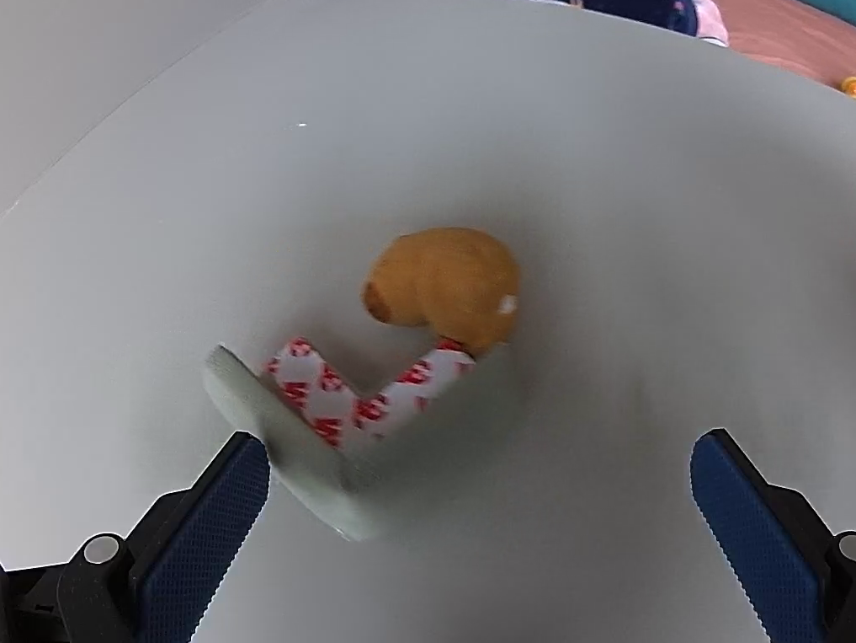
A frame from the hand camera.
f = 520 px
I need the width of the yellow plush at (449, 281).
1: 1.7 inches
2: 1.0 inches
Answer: 1
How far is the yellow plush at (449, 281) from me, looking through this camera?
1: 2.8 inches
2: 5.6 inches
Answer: 2
